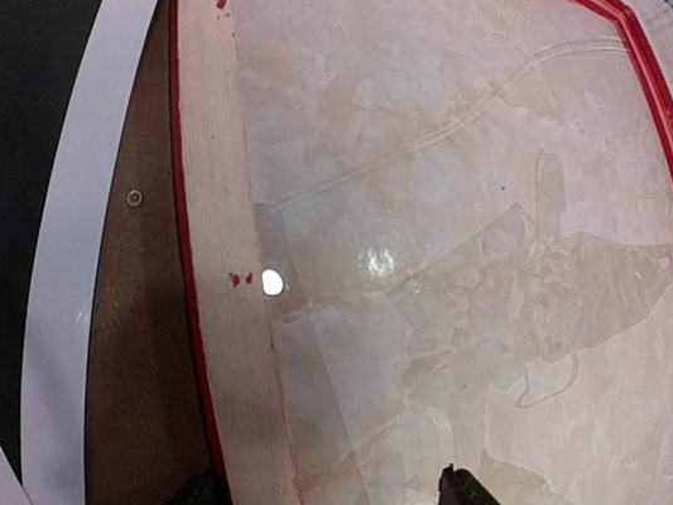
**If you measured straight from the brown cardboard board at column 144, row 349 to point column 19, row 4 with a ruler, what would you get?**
~10.9 centimeters

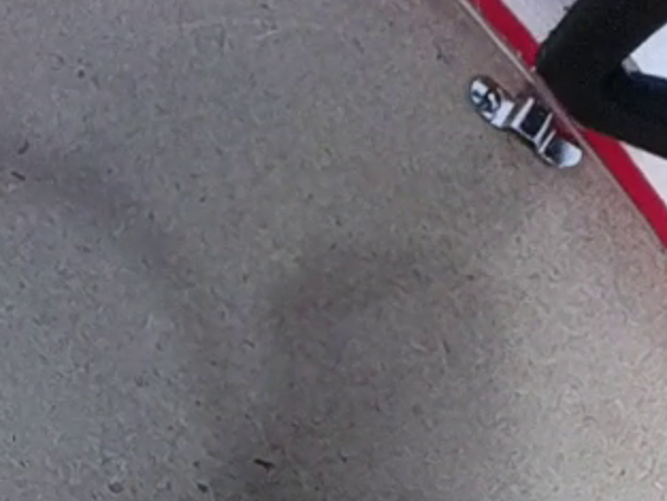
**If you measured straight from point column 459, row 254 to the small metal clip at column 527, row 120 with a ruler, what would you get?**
~2.8 centimeters

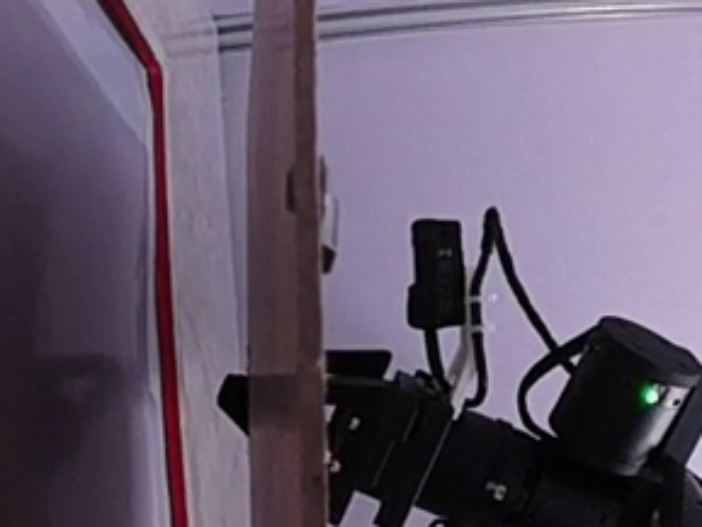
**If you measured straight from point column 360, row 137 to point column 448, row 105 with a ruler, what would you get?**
~9.7 centimeters

